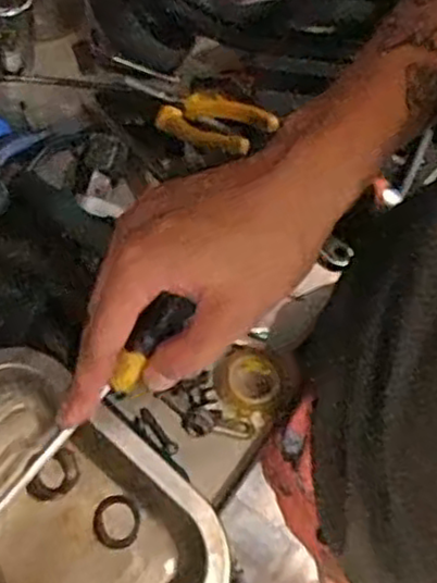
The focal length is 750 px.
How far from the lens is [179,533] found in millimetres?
449

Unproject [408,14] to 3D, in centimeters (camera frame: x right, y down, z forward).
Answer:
(9.1, -13.4, 36.7)

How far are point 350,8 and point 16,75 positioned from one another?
0.283 metres

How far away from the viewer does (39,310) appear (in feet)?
1.685

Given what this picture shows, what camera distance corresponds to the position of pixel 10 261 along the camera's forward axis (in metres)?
0.516

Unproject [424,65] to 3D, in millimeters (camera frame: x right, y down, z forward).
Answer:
(93, -105, 353)

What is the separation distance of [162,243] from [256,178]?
52 millimetres

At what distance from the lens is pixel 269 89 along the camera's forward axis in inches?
24.71

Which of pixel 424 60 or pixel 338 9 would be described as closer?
pixel 424 60

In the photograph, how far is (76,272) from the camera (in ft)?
1.720

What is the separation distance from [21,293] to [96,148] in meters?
0.125

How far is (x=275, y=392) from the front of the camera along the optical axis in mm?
508

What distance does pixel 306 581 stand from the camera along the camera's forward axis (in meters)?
1.354

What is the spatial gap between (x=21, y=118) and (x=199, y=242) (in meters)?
0.302

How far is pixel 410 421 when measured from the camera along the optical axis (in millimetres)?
358

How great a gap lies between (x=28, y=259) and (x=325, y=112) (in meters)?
0.255

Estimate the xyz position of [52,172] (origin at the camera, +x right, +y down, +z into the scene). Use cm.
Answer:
(-12.7, -9.1, 56.0)

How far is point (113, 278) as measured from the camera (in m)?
0.354

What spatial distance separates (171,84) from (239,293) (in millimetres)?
321
